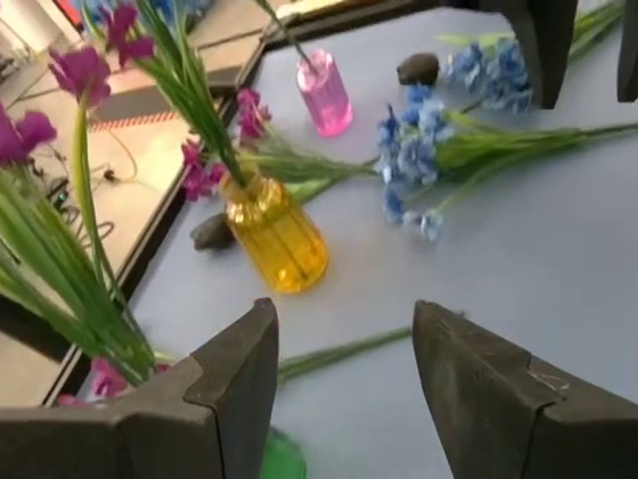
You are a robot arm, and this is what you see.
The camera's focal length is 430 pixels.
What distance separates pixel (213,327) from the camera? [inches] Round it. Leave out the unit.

15

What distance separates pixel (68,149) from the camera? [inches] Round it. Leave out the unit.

120

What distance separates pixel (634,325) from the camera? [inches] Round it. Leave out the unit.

10

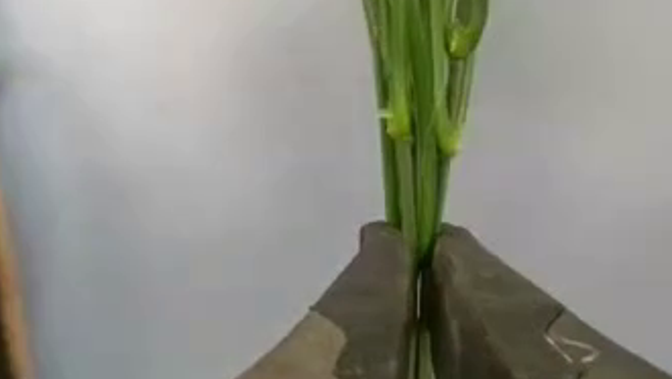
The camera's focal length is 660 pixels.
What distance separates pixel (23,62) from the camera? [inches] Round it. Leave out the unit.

8

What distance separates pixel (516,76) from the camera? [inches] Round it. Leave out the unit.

6

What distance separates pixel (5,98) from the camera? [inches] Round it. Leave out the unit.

8

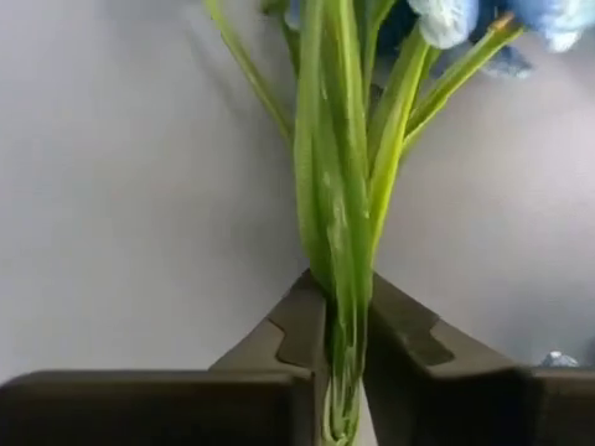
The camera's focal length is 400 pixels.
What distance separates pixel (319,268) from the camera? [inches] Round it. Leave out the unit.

4

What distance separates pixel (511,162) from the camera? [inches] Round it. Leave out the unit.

5

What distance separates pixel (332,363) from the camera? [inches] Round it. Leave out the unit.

4

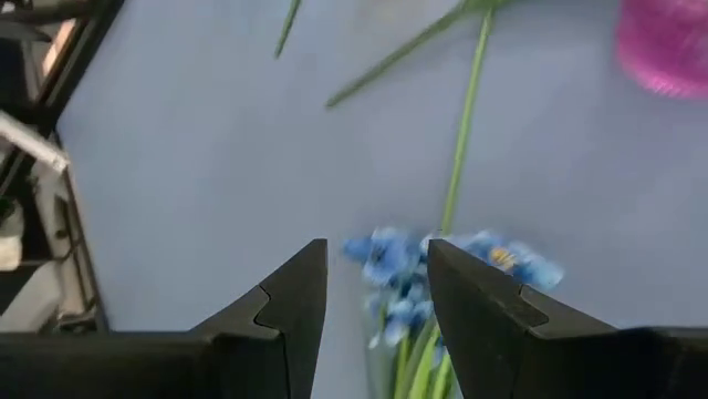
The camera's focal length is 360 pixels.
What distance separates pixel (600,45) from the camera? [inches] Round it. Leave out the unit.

8

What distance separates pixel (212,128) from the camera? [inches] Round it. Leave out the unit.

16

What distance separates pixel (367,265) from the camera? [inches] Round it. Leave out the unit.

8

